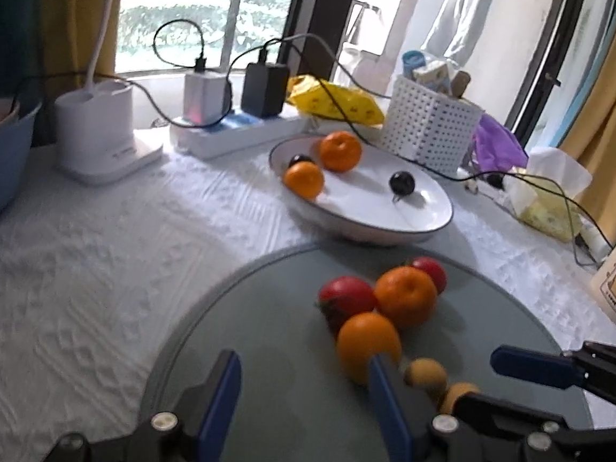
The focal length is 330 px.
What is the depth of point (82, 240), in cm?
19.6
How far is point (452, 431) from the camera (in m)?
0.07
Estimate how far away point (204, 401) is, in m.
0.09
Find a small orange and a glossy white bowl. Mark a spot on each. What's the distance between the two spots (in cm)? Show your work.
Small orange: at (364, 335), depth ≈ 15.6 cm
Glossy white bowl: at (355, 205), depth ≈ 29.1 cm
Offset in the image plane ≈ 9.7 cm
Depth offset = 29.1 − 15.6 = 13.5 cm
Distance = √(offset in the image plane² + depth offset²) = √(9.7² + 13.5²) = 16.6 cm
